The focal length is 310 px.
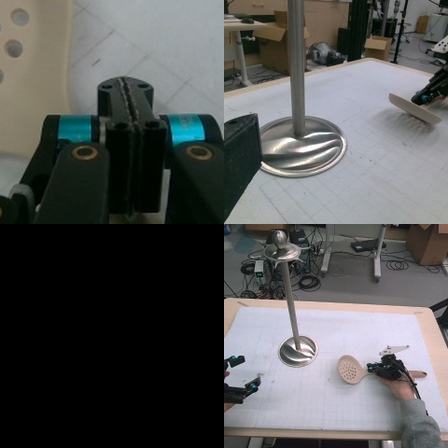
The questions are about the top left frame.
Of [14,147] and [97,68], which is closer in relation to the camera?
[14,147]

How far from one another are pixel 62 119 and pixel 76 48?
0.174 feet

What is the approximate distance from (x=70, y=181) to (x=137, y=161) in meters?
0.022

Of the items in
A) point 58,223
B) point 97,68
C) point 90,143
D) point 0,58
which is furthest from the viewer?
point 97,68

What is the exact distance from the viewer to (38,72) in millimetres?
98

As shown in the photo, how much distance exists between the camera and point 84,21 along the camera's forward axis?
0.131 metres

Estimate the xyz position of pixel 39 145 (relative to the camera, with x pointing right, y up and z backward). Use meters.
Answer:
(-0.018, -0.008, -0.076)

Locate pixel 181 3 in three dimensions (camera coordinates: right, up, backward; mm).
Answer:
(30, 47, -132)

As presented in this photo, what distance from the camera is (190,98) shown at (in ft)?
0.369

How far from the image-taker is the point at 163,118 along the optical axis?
0.268ft

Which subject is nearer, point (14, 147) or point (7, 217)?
point (7, 217)

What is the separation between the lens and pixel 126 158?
73 mm

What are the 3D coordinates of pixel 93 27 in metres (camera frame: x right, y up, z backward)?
(-0.008, 0.037, -0.129)

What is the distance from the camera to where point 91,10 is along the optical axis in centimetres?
13.4

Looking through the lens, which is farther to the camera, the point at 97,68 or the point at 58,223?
the point at 97,68

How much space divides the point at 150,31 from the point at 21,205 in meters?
0.090

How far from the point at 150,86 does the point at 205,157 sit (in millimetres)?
30

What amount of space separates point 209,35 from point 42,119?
75mm

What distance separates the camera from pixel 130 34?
4.99 inches

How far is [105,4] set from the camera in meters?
0.134

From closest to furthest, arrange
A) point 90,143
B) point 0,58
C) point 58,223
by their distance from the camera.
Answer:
point 58,223 → point 90,143 → point 0,58

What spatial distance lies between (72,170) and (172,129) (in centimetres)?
2.9

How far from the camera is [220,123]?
10.8cm
